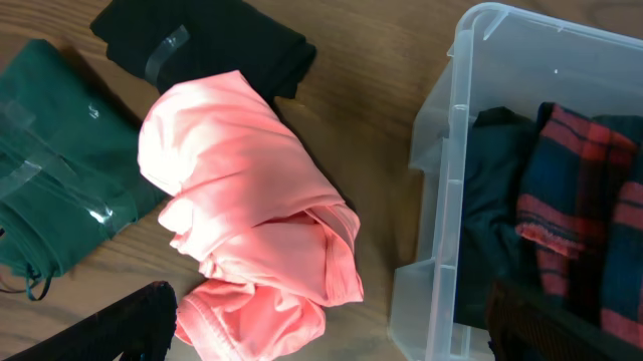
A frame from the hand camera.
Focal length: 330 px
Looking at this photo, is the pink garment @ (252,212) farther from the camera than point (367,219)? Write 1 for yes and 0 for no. 0
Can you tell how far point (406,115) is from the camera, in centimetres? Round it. 35 cm
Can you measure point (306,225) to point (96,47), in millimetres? 283 mm
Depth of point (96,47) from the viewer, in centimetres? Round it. 33 cm
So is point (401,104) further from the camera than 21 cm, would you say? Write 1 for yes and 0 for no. 1
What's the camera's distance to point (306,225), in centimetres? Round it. 27 cm
